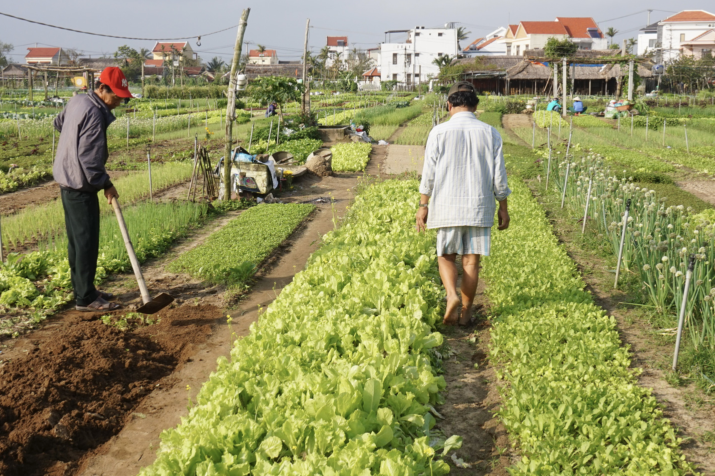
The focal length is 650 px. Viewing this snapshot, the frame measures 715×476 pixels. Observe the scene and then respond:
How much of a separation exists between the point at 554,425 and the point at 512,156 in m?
14.8

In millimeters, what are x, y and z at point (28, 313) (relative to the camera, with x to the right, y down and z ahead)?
(-2984, 683, 5920)

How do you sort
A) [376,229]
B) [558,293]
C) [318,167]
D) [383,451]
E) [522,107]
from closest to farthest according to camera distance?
[383,451] → [558,293] → [376,229] → [318,167] → [522,107]

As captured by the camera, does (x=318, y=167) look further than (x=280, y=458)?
Yes

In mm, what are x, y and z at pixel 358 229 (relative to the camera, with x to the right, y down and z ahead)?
(10, -97, 7314)

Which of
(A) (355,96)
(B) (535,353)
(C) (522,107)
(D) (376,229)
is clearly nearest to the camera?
(B) (535,353)

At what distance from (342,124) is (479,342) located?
72.2 feet

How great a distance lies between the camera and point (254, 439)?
10.4 ft

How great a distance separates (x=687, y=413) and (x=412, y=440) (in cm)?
182

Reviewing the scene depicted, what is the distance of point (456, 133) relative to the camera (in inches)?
197

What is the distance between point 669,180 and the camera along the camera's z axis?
14.3 meters

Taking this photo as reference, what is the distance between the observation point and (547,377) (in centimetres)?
409

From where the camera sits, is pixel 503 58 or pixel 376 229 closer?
pixel 376 229

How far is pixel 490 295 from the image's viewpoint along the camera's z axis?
18.8 ft

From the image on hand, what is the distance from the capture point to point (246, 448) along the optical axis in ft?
10.3

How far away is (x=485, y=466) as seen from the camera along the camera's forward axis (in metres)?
3.59

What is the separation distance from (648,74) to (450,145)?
53220mm

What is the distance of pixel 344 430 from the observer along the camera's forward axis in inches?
125

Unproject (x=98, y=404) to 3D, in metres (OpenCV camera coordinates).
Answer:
(-1.70, 1.09, 4.31)

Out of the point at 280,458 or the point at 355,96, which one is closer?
the point at 280,458

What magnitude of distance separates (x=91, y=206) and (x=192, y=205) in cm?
422

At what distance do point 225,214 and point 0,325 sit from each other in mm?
5258

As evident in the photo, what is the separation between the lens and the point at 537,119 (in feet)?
99.3
